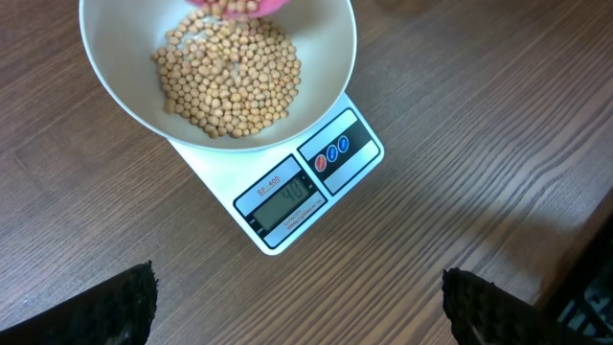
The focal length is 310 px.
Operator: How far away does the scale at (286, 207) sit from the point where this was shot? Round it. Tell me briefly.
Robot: Somewhere near 27 centimetres.
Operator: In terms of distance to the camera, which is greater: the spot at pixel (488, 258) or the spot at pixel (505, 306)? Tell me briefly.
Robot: Looks like the spot at pixel (488, 258).
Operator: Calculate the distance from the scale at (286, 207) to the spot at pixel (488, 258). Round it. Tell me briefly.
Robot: Around 23 centimetres, point to point.
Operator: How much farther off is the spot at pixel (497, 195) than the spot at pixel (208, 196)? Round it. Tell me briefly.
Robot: Around 7 centimetres, I think.
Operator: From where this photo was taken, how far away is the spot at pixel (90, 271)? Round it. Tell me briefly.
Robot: Roughly 25 centimetres.
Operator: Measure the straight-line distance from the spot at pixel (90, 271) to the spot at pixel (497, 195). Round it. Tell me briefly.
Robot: roughly 40 centimetres
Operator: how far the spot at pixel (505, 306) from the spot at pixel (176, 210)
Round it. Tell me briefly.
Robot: I'd say 25 centimetres.
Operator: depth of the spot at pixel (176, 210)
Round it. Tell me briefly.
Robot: 27 centimetres from the camera.
